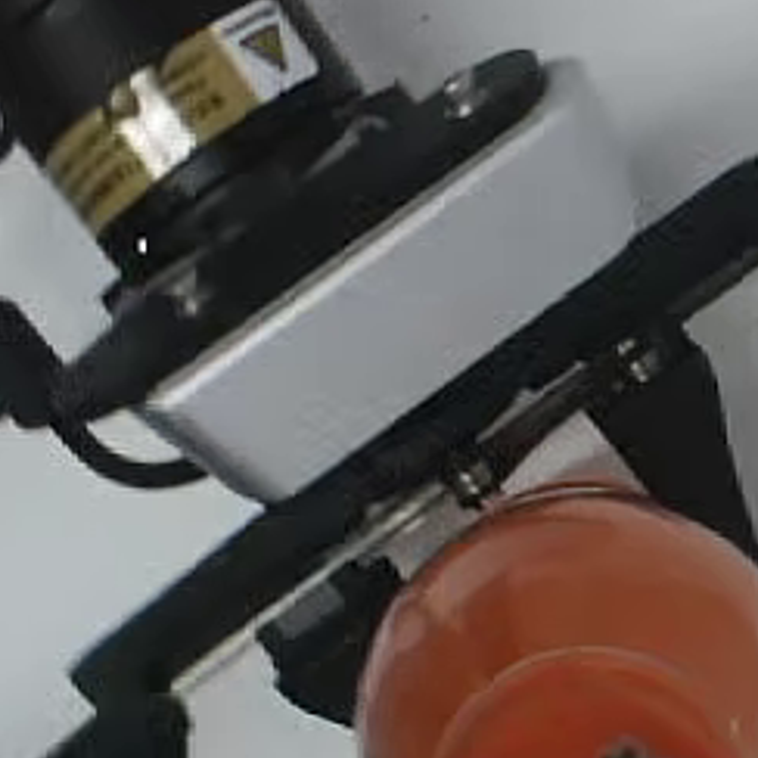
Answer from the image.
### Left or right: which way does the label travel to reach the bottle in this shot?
Right.

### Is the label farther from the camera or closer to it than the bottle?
Farther.

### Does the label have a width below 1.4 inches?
Yes.

